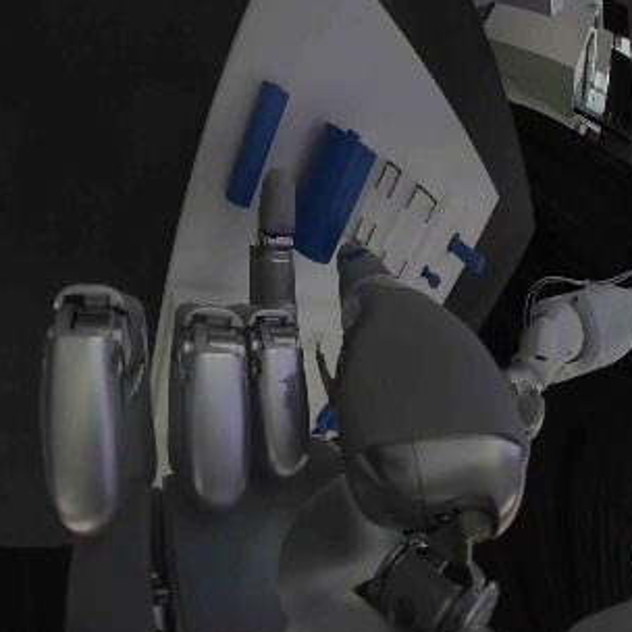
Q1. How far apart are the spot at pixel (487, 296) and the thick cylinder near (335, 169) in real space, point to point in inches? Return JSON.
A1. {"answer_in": 23.0}

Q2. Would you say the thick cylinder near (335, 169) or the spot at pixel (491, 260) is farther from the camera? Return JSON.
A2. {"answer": "spot at pixel (491, 260)"}

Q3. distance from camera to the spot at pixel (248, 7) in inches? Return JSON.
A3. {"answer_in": 3.6}

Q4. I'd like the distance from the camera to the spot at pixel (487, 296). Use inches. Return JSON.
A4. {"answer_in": 22.6}

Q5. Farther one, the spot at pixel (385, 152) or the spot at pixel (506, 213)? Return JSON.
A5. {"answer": "spot at pixel (506, 213)"}

